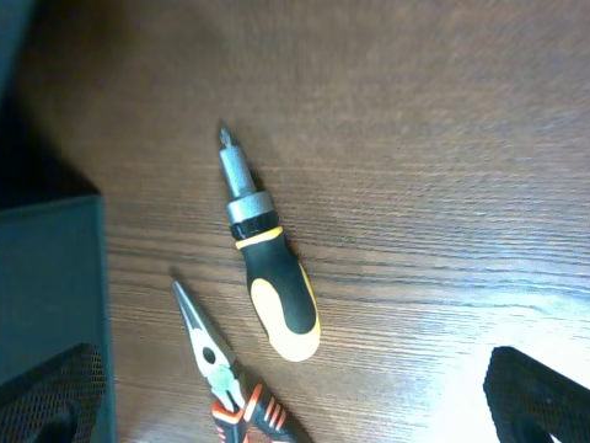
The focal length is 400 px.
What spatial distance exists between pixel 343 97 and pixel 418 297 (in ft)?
0.35

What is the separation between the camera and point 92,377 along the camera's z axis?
91mm

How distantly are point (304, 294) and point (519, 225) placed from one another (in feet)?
0.35

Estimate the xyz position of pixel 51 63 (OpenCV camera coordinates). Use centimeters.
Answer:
(-13.5, -8.7, 21.7)

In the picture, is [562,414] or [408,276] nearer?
[562,414]

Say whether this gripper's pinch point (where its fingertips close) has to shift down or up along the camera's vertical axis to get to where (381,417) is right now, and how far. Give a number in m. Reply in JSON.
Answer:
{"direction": "down", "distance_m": 0.076}

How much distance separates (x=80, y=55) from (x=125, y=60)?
2.7 cm

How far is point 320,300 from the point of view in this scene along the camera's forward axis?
0.22 meters

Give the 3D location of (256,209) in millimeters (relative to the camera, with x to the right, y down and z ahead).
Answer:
(-18, -6, 190)

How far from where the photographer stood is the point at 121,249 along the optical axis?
23.4 cm

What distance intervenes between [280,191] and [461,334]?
0.390 feet

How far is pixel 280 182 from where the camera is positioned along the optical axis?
0.21 metres

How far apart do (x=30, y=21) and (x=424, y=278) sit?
252 mm

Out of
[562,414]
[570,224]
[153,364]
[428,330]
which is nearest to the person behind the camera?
[562,414]

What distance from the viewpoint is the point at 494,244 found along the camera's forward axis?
0.633 ft

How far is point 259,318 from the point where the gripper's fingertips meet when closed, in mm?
103

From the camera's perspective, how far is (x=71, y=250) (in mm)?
206

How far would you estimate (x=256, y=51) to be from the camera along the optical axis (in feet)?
0.64

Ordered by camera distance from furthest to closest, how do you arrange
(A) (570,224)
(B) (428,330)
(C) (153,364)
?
1. (C) (153,364)
2. (B) (428,330)
3. (A) (570,224)

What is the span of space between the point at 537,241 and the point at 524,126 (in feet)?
0.18

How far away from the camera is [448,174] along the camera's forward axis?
19.0cm

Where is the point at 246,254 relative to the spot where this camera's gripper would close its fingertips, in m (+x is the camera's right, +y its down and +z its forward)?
(-0.023, -0.019, 0.098)

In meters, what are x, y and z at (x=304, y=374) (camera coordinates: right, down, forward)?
(0.005, 0.088, 0.228)

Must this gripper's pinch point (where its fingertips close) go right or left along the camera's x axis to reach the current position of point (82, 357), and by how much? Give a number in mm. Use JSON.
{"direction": "left", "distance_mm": 46}

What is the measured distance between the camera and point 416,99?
186 mm

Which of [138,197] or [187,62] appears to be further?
[138,197]
